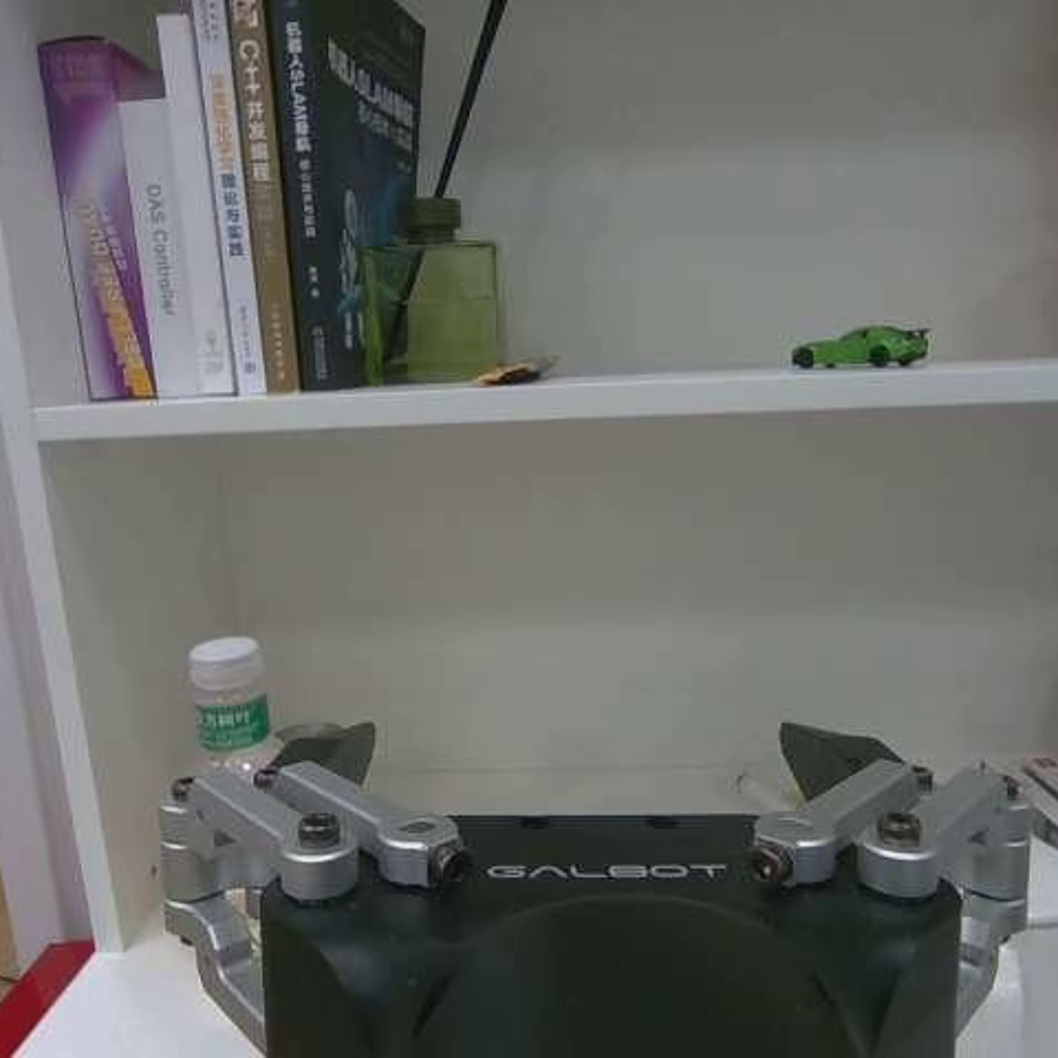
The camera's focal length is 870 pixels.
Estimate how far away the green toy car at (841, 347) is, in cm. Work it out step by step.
True size ≈ 8.2 cm
Edges: (791, 349), (928, 344)
Apparent size = √((928 - 791)² + (349 - 344)²) = 137 px
Depth = focal length · true size / apparent size = 870 · 8.2 / 137 = 52.1 cm
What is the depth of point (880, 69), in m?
0.64
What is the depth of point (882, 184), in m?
0.66
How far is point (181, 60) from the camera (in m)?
0.48
